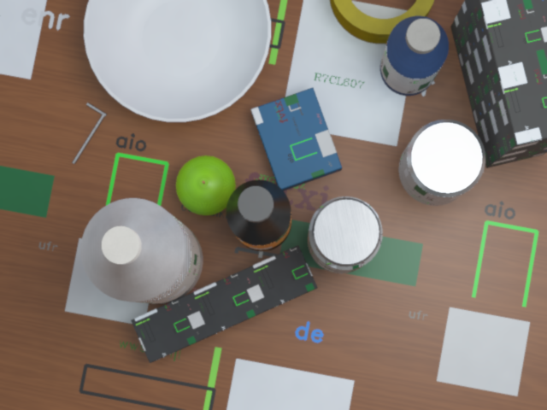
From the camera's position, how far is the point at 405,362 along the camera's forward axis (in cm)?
135.2

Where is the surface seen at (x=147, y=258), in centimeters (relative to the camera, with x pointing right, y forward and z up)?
(-10.3, 108.7, -4.3)

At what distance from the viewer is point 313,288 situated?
132.4 centimetres

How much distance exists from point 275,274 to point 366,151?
0.161 m

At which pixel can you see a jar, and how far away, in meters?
[344, 235], 1.222 meters

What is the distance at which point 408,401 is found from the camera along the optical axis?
1.349 metres

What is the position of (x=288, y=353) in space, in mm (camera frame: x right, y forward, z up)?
(15, 1355, -150)

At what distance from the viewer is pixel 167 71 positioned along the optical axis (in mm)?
1376

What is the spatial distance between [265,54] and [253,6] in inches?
2.23

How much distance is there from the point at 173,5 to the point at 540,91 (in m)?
0.408

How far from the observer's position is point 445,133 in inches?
49.61

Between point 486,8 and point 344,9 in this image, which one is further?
point 344,9

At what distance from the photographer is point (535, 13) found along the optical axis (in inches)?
46.76

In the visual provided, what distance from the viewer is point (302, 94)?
1.349 meters

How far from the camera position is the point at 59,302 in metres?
1.363

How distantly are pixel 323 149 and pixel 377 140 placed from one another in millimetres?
63
